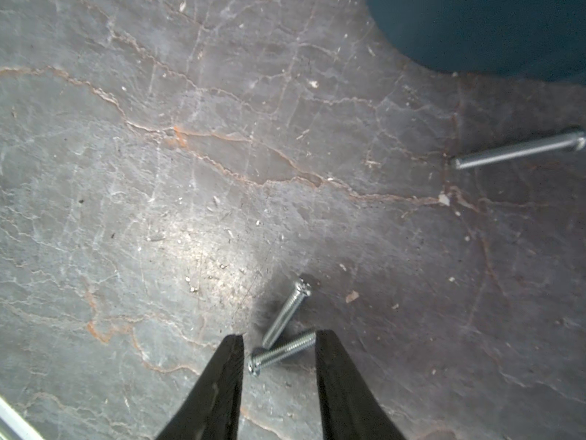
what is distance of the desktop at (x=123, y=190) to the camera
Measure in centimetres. 11.6 cm.
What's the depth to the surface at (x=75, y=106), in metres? 0.115 m.
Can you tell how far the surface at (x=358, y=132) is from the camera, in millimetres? 107 mm.
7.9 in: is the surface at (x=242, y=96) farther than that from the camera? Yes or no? No.
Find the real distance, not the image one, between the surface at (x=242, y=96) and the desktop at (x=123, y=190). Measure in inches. 2.8 in.
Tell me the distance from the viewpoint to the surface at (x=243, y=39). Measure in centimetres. 10.8 cm.
